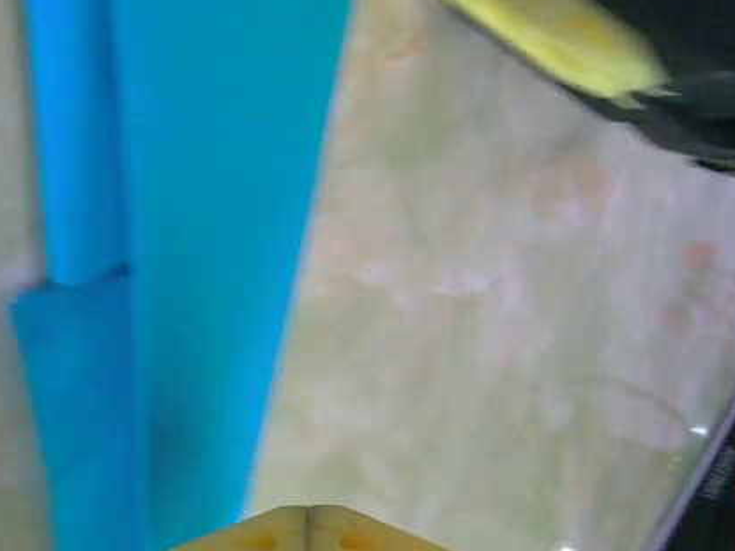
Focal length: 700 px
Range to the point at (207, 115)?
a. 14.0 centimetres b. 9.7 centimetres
b
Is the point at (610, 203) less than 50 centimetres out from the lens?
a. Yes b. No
a
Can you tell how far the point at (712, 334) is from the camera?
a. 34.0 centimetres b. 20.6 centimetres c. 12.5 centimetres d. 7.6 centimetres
a
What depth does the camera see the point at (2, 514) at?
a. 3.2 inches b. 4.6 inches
a
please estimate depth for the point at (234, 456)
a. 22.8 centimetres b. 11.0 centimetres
b
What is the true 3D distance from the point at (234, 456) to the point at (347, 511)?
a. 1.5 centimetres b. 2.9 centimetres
b
